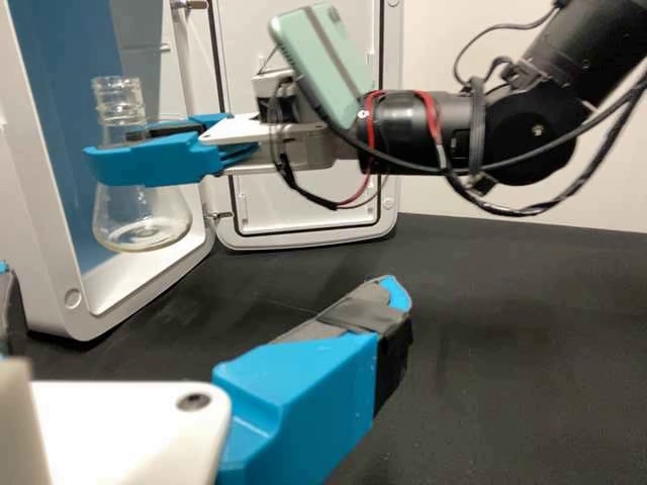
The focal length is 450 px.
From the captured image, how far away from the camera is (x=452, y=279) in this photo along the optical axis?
22.08 inches

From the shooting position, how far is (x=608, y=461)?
12.16 inches

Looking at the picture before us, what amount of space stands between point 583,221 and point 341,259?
38.8cm

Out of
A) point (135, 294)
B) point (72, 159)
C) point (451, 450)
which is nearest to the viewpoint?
point (451, 450)

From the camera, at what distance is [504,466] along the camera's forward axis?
0.309 m

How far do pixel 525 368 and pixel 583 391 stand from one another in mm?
46

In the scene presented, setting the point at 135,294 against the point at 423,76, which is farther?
the point at 423,76

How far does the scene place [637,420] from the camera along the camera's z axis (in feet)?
1.118

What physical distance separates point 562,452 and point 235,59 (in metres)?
0.527

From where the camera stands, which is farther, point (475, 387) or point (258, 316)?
point (258, 316)

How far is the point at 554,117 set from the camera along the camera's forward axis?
320 mm

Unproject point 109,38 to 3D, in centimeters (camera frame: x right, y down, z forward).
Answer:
(-26.0, -25.3, 56.5)

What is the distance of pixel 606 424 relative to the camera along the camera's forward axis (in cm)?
33.9

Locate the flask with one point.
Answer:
(136, 202)

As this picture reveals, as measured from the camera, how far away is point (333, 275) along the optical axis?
58.4 cm

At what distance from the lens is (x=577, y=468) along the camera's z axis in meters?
0.305

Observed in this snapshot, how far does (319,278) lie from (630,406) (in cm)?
33.7

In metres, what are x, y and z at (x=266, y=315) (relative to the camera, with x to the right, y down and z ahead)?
(-0.061, 0.079, 0.499)
